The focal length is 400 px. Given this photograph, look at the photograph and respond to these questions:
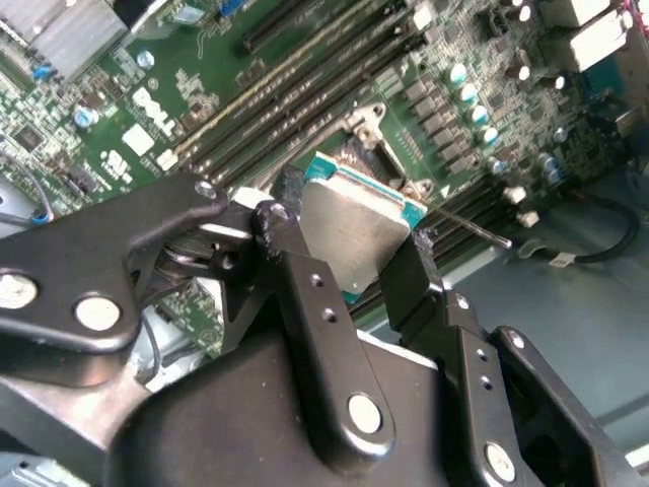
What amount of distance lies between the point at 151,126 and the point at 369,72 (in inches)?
4.77

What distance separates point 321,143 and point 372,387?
179 mm

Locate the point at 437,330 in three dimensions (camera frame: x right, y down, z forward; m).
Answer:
(0.031, 0.024, 0.110)

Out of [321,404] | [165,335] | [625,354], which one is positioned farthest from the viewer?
[165,335]

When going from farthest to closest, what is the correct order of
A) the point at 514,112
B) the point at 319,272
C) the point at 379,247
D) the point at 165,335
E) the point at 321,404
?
the point at 165,335, the point at 514,112, the point at 379,247, the point at 319,272, the point at 321,404

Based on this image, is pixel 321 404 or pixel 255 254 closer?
pixel 321 404

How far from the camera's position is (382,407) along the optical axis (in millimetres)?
65

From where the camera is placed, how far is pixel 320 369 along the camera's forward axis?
6.6cm

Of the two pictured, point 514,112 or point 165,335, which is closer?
point 514,112

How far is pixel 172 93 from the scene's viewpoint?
0.693 feet

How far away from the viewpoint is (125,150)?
0.222 metres

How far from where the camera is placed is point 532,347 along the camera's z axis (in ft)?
0.362

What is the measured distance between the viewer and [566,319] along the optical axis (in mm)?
201

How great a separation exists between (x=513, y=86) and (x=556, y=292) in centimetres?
11.7

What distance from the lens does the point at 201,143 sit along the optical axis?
0.219 metres

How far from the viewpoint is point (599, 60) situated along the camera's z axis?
8.28 inches

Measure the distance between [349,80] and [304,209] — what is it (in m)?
0.105

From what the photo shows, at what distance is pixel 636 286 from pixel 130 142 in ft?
0.885

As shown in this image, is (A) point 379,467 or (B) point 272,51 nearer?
(A) point 379,467

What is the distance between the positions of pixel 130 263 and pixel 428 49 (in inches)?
7.68

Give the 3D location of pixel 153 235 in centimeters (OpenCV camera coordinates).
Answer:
(-3.5, -0.1, 8.2)

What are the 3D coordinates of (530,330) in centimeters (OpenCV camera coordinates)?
(10.9, 4.6, 20.8)

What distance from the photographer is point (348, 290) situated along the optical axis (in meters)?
0.159
